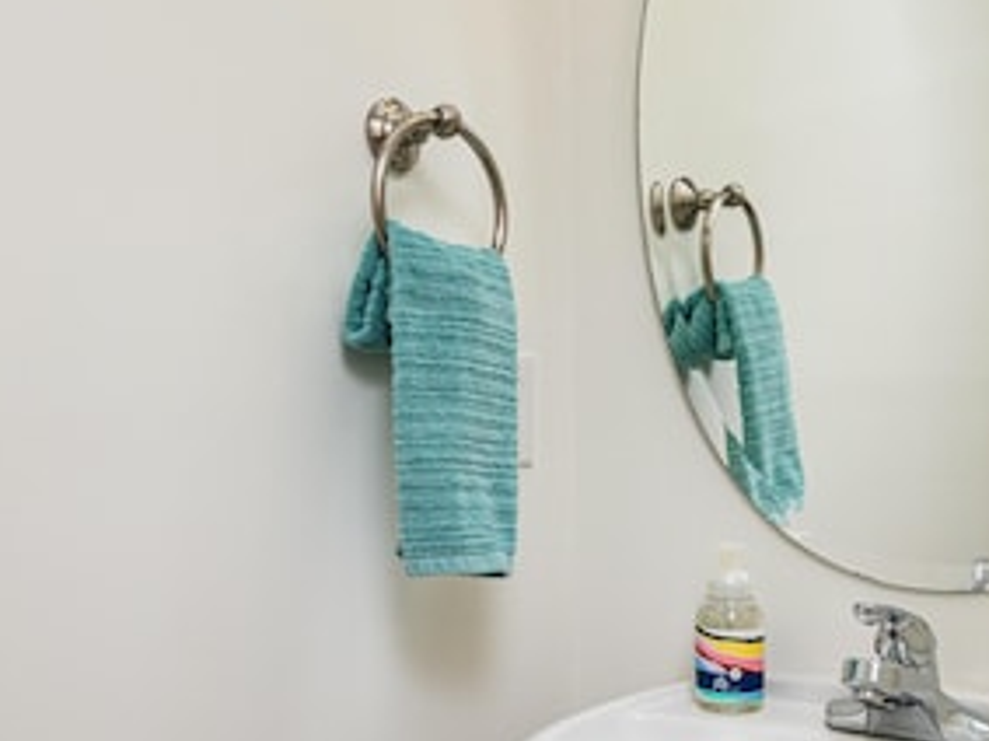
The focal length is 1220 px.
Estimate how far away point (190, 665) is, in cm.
81.8
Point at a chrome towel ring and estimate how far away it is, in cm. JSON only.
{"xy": [403, 152], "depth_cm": 97.2}
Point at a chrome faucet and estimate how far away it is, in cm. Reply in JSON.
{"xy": [910, 690], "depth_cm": 91.1}
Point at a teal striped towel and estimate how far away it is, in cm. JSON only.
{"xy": [445, 396], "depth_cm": 89.9}
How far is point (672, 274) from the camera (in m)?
1.102
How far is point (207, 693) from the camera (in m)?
0.828
